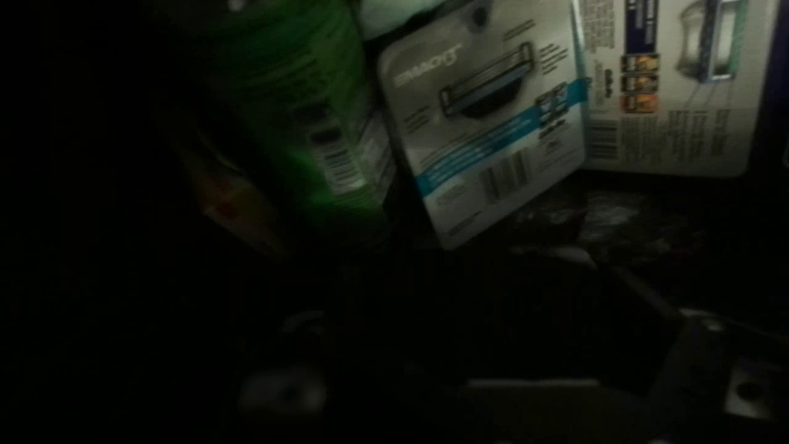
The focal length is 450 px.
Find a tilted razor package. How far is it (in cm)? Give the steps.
Location: (486, 123)
Endpoints: (398, 149), (584, 63)
Size in pixels = sqrt((584 - 398)^2 + (149 - 63)^2) = 205 px
Real size: about 10.3 cm
Depth = focal length * real size / size in pixels = 450 * 10.3 / 205 = 22.6 cm
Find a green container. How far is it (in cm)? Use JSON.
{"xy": [327, 154], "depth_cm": 19.2}
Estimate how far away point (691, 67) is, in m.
0.199
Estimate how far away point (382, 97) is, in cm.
19.8
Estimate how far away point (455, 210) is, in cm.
23.5
